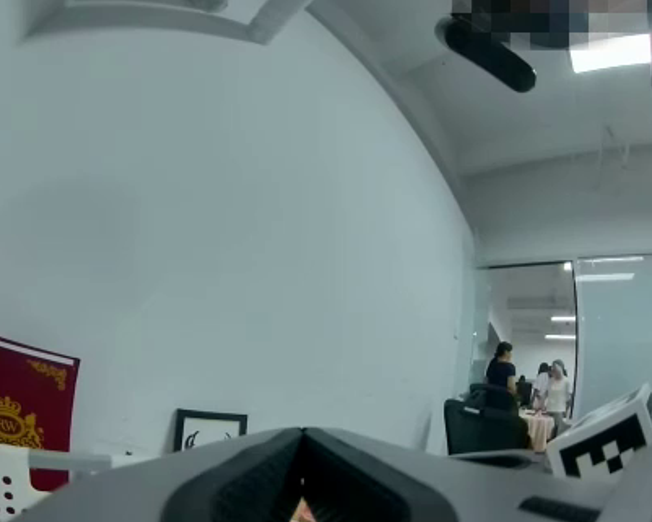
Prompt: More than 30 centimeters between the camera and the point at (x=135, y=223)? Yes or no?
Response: yes

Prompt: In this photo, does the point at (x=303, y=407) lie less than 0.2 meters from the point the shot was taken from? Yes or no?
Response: no

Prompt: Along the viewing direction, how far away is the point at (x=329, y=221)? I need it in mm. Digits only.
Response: 761

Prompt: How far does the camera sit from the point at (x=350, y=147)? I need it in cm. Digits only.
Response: 92.6

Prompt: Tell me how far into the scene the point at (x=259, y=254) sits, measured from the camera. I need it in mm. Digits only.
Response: 558

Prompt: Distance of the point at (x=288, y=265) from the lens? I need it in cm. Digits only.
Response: 61.7

